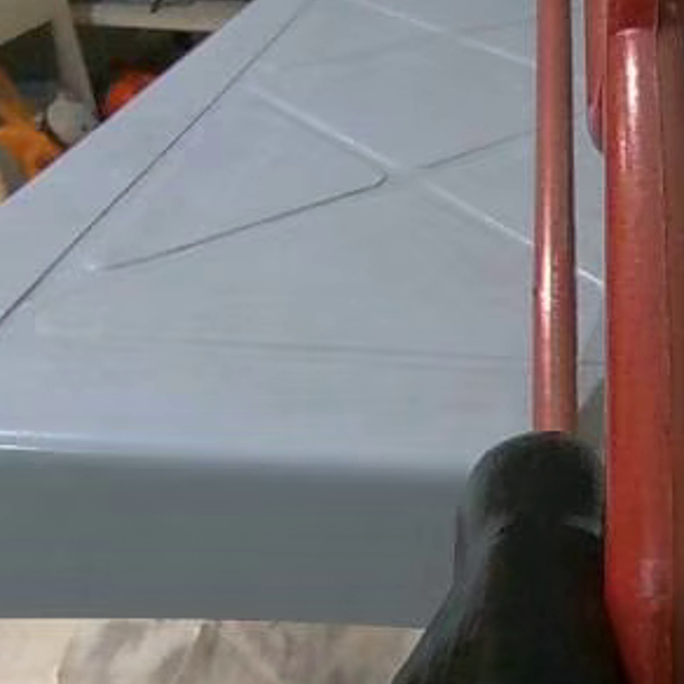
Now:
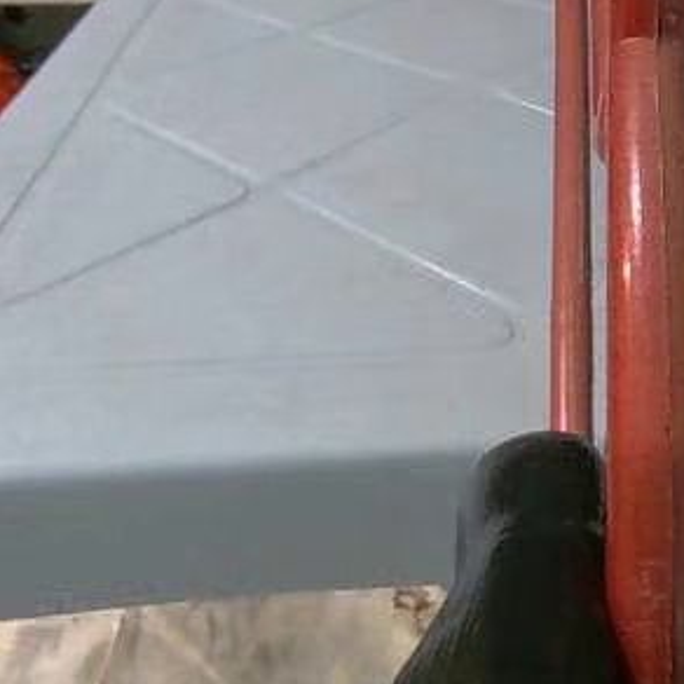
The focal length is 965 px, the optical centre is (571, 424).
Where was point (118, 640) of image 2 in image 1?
[196, 646]
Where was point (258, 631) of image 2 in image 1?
[334, 657]
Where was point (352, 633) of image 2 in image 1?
hidden
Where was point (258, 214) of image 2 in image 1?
[392, 202]
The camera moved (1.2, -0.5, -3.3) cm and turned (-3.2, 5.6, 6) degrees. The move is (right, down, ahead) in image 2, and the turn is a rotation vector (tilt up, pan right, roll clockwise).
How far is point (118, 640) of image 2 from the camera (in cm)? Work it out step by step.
In image 1: (196, 646)
Lens distortion: small
Without the rotation = (196, 646) rotated by (3.2, -5.6, -6) degrees = (112, 642)
Parallax in x = 112 - 118 = -6 px, too small to triangulate
Depth ≈ 108.8 cm
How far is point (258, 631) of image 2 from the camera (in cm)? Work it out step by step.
In image 1: (334, 657)
Lens distortion: small
Without the rotation = (334, 657) rotated by (3.2, -5.6, -6) degrees = (259, 635)
Parallax in y = 635 - 631 = 4 px, too small to triangulate
Depth ≈ 110.1 cm
